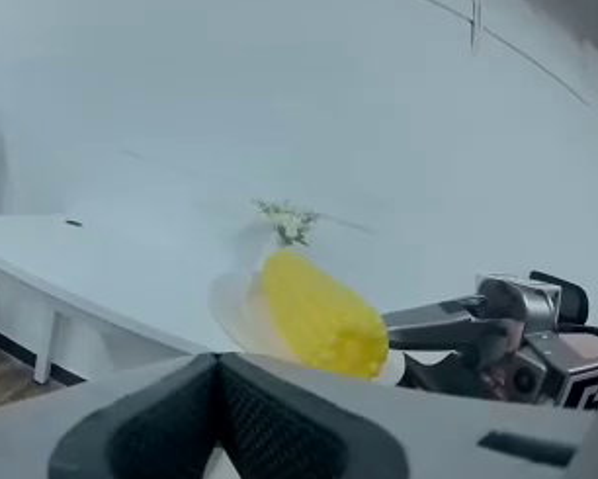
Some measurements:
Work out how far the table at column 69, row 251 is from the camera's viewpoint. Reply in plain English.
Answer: The camera is separated from the table at column 69, row 251 by 62.0 centimetres.
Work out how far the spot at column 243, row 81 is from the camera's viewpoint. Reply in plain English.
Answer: The spot at column 243, row 81 sits 107.3 centimetres from the camera.
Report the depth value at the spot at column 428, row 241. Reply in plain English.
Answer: The depth of the spot at column 428, row 241 is 129.8 centimetres.
